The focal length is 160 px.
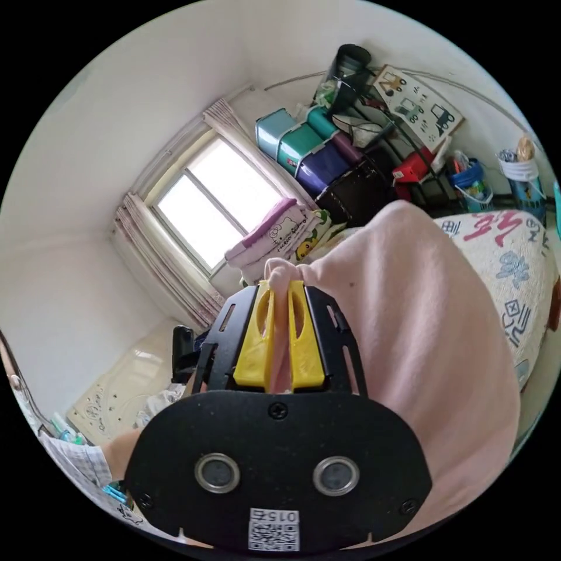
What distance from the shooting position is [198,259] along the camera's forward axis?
3.05 metres

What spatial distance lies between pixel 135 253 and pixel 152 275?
0.69 meters

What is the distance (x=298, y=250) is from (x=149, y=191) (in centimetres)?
344.8

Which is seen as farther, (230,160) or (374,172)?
(230,160)

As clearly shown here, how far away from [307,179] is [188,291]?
111.43 inches

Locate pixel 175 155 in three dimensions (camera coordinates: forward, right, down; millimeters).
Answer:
(2161, -2023, -2482)

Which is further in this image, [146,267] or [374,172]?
[146,267]

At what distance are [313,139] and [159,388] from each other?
4050 millimetres

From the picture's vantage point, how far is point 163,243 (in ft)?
9.01

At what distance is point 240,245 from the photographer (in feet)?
6.03

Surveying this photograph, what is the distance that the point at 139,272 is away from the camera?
2.90 meters

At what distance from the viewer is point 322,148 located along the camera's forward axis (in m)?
1.66

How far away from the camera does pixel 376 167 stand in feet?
5.46

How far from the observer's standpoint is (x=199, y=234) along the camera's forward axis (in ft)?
9.89

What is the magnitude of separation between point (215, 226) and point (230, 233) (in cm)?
35.9

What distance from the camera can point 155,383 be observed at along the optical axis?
176.4 centimetres

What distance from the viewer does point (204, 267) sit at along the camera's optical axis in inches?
119.94

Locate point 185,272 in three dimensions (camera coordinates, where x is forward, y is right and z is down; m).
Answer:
(2.770, -1.779, -0.250)

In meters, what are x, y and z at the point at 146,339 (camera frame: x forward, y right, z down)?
(2.247, -2.384, 0.961)

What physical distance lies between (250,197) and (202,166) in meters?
1.29

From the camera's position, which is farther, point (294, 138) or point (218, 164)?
point (218, 164)
